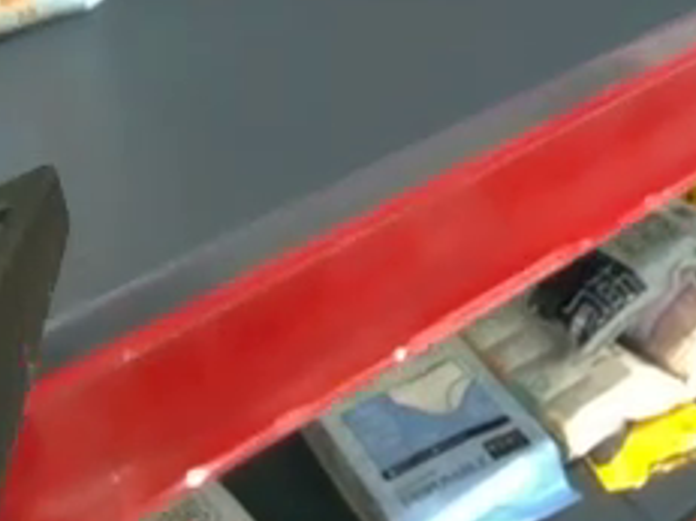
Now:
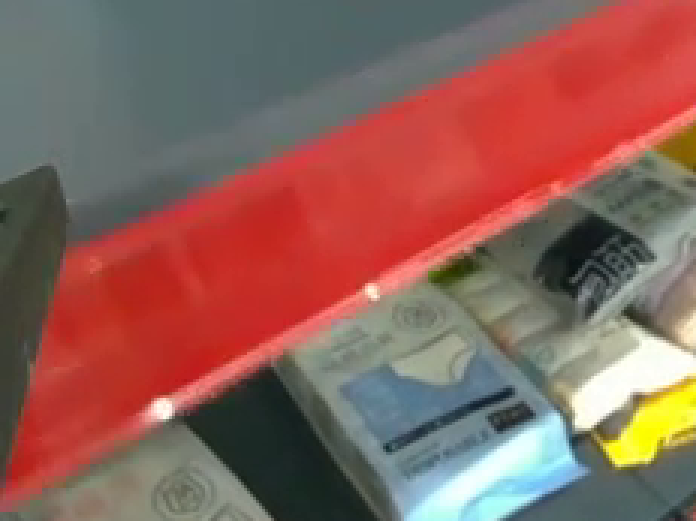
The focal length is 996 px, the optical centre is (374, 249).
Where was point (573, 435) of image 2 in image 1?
[567, 461]
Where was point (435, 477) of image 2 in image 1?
[432, 504]
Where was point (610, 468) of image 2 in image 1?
[602, 493]
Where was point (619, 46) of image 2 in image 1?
[602, 133]
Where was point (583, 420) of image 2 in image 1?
[576, 446]
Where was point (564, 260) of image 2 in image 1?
[559, 291]
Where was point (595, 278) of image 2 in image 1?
[588, 308]
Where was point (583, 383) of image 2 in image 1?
[576, 411]
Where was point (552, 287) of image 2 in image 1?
[546, 316]
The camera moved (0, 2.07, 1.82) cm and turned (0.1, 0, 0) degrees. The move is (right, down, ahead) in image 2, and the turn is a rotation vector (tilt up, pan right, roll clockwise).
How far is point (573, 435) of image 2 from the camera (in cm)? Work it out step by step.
Same point in image 1: (567, 461)
Lens distortion: small
Without the rotation = (567, 461) rotated by (-0.1, 0, 0) degrees = (567, 463)
Shift in y = 463 - 435 = 28 px
Pixels from centre = 463 - 249 = 214 px
Depth = (focal length * move down - pixels from centre * move ahead) / shift = (996 * 2.07 - 214 * 1.82) / 28 = (2061.72 - 389.48) / 28 = 1672.24 / 28 = 59.7 cm
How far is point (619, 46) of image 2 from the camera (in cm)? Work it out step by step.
Same point in image 1: (602, 133)
Lens distortion: small
Without the rotation = (602, 133) rotated by (-0.1, 0, 0) degrees = (602, 135)
Shift in y = 135 - 46 = 89 px
Pixels from centre = 135 - 249 = -114 px
Depth = (focal length * move down - pixels from centre * move ahead) / shift = (996 * 2.07 - (-114) * 1.82) / 89 = (2061.72 - (-207.48)) / 89 = 2269.2 / 89 = 25.5 cm
